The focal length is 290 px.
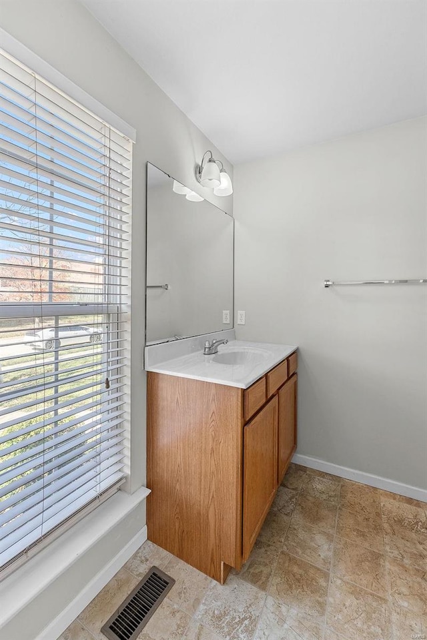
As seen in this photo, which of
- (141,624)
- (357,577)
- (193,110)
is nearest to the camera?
(141,624)

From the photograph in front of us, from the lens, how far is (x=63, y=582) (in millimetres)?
1085

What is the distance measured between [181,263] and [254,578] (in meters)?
1.63

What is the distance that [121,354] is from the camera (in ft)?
4.54

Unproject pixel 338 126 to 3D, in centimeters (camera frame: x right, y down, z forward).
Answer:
(82, -127, 188)

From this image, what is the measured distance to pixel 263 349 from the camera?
6.57 ft

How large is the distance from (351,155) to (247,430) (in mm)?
1936

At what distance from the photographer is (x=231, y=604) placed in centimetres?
117

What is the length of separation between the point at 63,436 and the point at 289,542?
125cm

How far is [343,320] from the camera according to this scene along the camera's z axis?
2.01 meters

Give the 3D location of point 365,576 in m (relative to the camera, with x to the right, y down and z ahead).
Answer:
(0.69, 1.16, 1.29)

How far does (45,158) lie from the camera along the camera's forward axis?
1028mm

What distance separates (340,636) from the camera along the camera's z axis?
41.6 inches

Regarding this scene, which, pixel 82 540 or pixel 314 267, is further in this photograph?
pixel 314 267

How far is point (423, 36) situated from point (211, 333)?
6.04ft

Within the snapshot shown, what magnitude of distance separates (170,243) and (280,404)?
3.79ft

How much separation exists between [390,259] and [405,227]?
0.20 meters

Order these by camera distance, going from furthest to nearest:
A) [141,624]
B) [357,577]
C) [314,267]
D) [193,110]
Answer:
1. [314,267]
2. [193,110]
3. [357,577]
4. [141,624]

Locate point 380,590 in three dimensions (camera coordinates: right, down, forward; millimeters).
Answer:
(718, 1161, 1230)

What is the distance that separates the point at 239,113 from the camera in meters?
1.77

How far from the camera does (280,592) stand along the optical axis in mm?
1221

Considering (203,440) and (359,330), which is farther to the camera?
(359,330)

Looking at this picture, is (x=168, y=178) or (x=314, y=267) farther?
(x=314, y=267)
